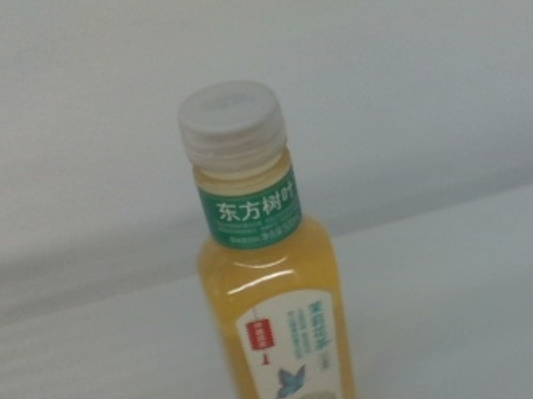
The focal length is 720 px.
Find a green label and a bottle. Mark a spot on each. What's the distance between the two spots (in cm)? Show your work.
Green label: at (254, 219), depth: about 29.1 cm
Bottle: at (265, 260), depth: about 30.3 cm
Offset in the image plane: about 1.7 cm
Depth offset = 30.3 - 29.1 = 1.2 cm
Total distance = sqrt(offset in the image plane^2 + depth offset^2) = sqrt(1.7^2 + 1.2^2) = 2.1 cm
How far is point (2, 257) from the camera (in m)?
0.529
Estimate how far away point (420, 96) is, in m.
0.554
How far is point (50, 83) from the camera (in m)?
0.462
